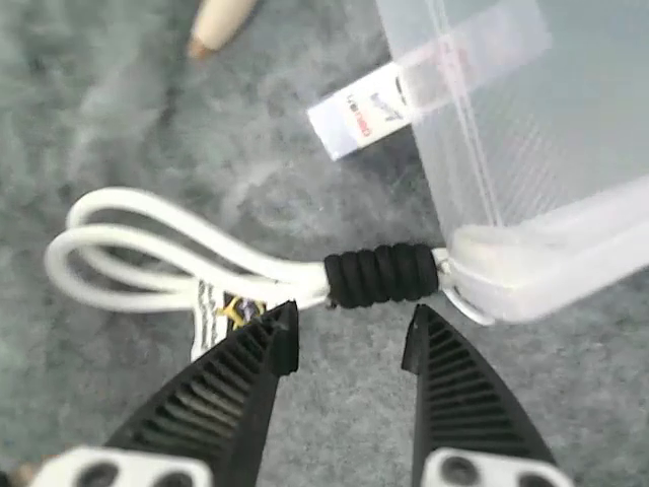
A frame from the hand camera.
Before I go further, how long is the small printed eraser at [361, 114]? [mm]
Approximately 26mm.
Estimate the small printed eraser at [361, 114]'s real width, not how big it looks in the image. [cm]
I'd estimate 1.7cm.
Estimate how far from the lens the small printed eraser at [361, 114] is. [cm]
That's 13.0cm.
